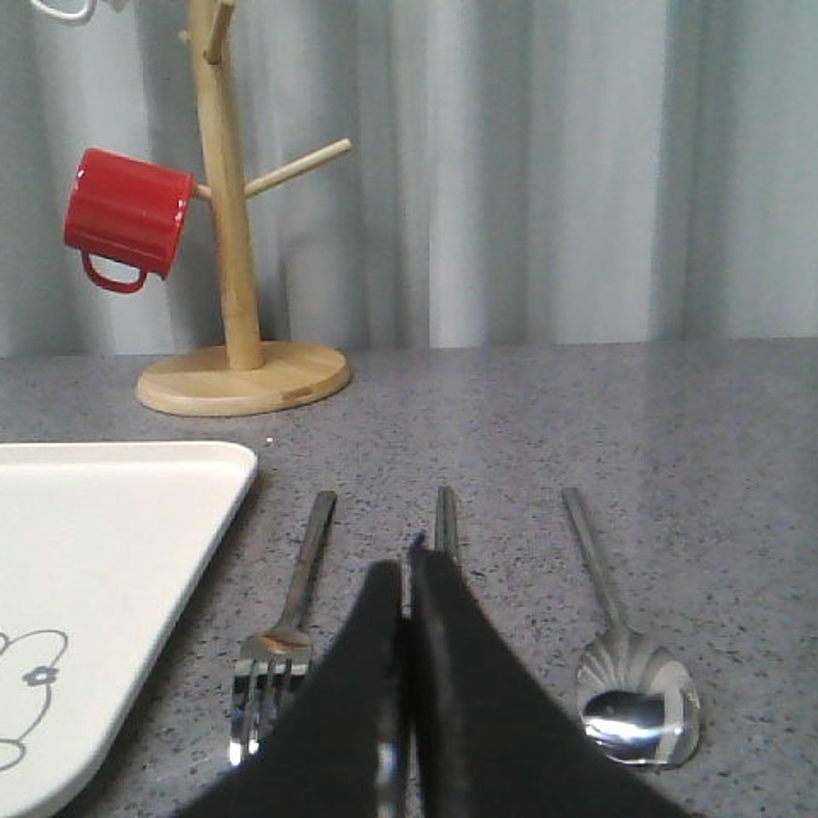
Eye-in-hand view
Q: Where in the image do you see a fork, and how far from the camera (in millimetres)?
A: column 287, row 633, 283 mm
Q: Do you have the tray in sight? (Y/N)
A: Y
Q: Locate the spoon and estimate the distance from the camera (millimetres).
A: column 636, row 696, 258 mm
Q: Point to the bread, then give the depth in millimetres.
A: no bread visible
